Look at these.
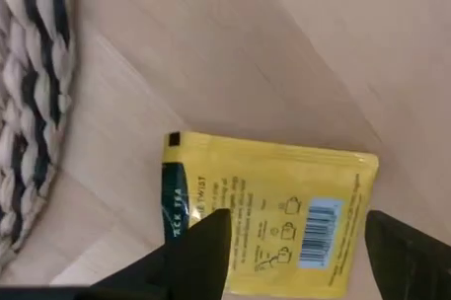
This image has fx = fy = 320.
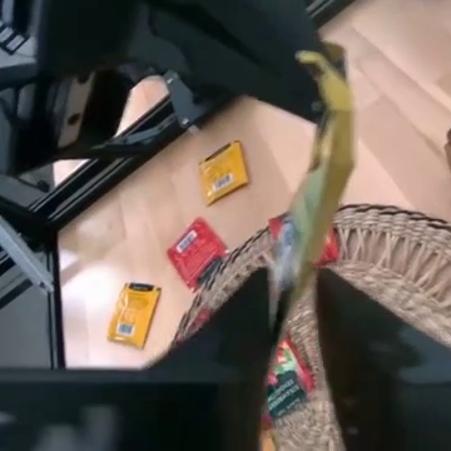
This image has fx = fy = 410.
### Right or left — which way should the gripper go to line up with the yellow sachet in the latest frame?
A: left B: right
A: left

